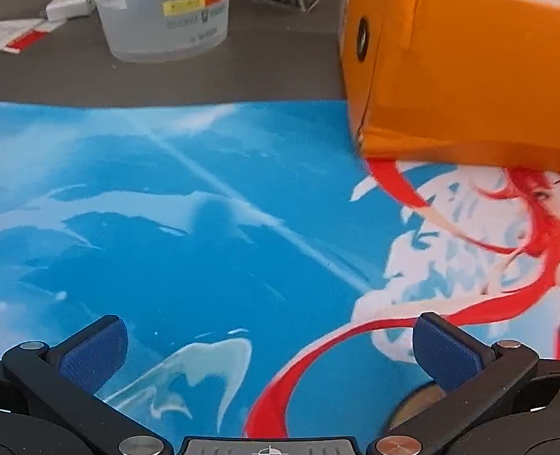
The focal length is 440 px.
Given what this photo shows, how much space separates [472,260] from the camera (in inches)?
7.49

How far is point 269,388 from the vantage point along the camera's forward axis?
0.150 metres

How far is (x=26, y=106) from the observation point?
0.256 metres

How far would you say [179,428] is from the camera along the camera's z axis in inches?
5.45

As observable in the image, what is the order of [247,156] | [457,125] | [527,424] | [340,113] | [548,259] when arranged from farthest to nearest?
[340,113] > [247,156] > [457,125] > [548,259] > [527,424]

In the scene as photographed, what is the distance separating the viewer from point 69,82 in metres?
0.317

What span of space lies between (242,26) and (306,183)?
9.39 inches

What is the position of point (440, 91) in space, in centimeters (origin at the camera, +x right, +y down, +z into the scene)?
(8.1, -6.7, 20.2)

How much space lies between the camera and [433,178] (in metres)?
0.230

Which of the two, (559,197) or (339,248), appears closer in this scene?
(339,248)

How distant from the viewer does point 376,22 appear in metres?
0.197

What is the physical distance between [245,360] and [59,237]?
0.112m

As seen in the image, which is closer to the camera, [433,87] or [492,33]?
[492,33]

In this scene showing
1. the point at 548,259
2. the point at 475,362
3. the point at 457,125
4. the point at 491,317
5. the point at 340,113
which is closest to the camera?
the point at 475,362

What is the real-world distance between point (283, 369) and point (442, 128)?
14.8 centimetres

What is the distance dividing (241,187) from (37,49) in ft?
1.048

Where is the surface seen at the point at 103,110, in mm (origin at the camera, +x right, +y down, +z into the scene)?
(-119, -78, 272)

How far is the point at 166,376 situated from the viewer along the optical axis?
152mm

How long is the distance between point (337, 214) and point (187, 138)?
0.343 feet

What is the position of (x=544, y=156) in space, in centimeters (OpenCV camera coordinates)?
(15.7, -4.1, 22.4)

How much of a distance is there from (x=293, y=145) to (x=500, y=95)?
0.389 feet

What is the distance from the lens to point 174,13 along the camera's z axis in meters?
0.306

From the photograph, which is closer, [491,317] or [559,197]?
[491,317]
